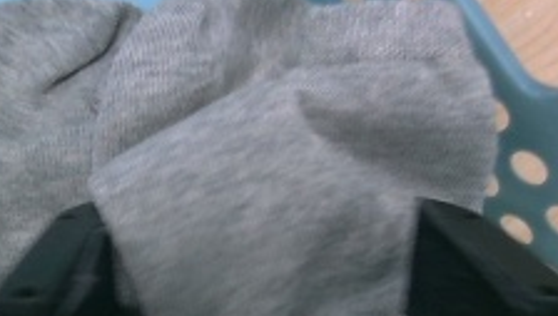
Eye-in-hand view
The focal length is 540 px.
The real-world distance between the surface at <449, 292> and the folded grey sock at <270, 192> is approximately 30 millimeters.
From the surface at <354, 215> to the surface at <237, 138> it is 23 millimeters.
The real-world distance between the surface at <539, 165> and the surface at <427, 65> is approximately 52 millimeters.
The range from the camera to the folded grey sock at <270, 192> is 85 millimeters.
